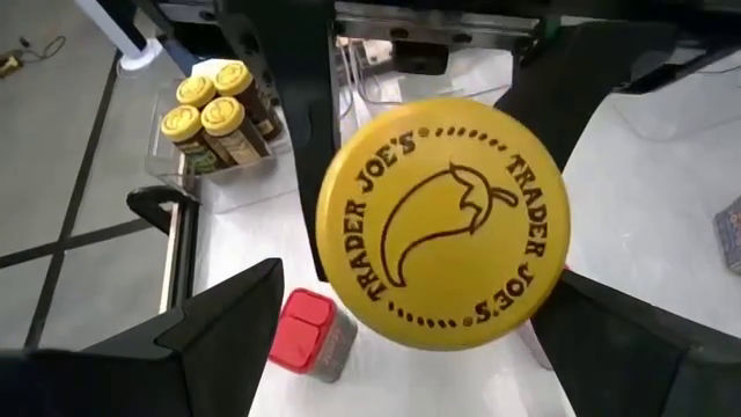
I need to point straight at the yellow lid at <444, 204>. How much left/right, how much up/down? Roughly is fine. right: 0 centimetres / up: 3 centimetres
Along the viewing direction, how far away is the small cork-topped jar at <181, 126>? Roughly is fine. 44 centimetres
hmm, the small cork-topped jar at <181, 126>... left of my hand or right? left
